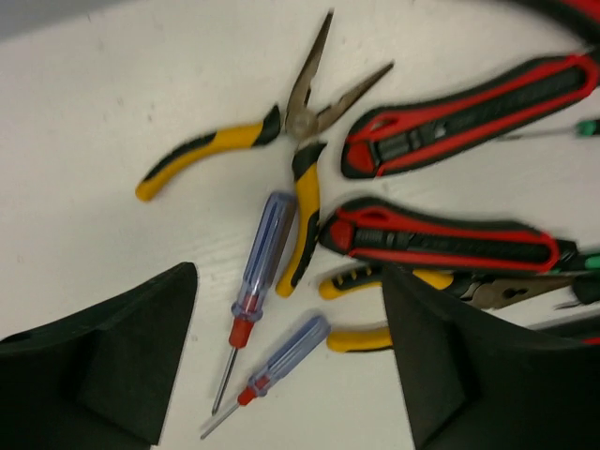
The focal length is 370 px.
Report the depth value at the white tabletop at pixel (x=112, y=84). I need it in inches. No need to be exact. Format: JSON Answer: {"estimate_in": 8}
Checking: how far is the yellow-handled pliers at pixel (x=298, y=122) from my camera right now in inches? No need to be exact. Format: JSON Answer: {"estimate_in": 8}
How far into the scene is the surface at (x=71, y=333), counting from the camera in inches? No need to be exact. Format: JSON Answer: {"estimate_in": 3}
